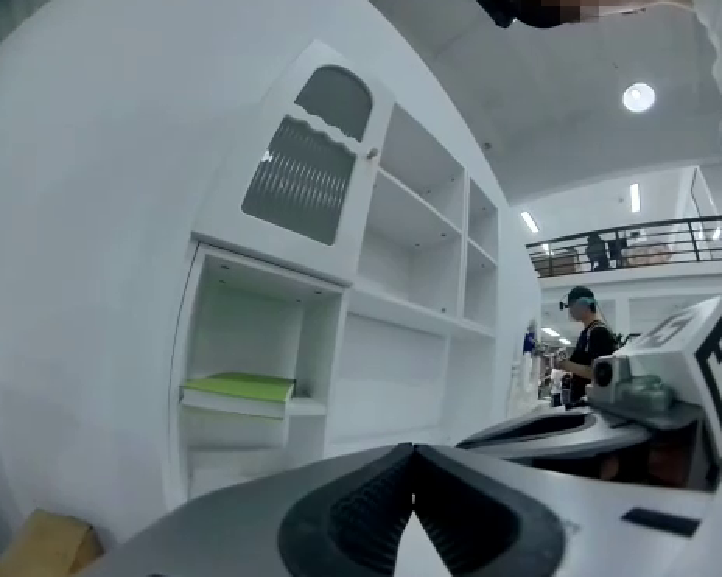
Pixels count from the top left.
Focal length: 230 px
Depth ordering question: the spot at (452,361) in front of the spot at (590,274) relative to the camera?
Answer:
yes
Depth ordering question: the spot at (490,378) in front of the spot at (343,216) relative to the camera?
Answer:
no
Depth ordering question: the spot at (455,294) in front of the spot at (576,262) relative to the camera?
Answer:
yes
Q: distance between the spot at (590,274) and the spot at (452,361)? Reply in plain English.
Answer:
4.82 m or so.
